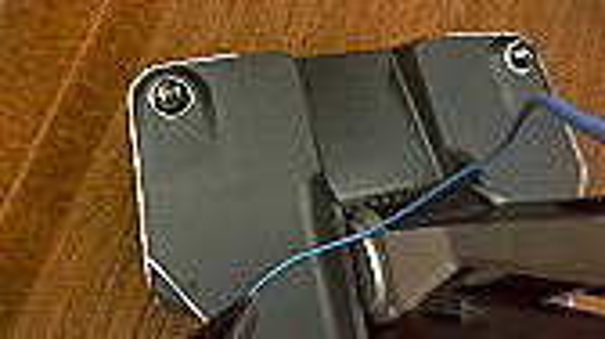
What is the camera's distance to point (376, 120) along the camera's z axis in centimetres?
49.8

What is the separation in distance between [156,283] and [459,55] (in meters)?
0.54

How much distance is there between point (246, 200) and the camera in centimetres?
40.6

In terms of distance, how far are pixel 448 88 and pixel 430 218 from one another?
271 mm

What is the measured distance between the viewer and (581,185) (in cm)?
50.7

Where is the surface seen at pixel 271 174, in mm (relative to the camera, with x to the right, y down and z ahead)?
(-39, 7, 418)

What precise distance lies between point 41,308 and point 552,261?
793 mm

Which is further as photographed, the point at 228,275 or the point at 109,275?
the point at 109,275

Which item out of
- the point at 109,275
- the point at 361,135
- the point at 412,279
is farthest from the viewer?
the point at 109,275

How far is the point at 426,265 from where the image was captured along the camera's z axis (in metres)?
0.27

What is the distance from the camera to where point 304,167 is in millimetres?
425

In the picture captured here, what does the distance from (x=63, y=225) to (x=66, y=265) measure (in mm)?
76

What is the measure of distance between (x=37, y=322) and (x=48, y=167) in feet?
0.96

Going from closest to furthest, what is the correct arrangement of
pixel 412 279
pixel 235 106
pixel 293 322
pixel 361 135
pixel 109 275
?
pixel 412 279 → pixel 293 322 → pixel 235 106 → pixel 361 135 → pixel 109 275

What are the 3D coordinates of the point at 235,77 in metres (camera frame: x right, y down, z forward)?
(-0.090, -0.125, 0.442)

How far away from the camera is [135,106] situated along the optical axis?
1.347 ft

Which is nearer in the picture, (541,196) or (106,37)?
(541,196)

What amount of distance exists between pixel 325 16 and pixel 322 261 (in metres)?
0.62

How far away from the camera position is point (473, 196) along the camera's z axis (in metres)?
0.33

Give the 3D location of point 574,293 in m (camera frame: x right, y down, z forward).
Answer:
(0.169, 0.077, 0.202)

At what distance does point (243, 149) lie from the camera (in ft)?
1.38

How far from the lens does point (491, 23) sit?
2.922ft

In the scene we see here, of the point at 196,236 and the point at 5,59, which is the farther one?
the point at 5,59
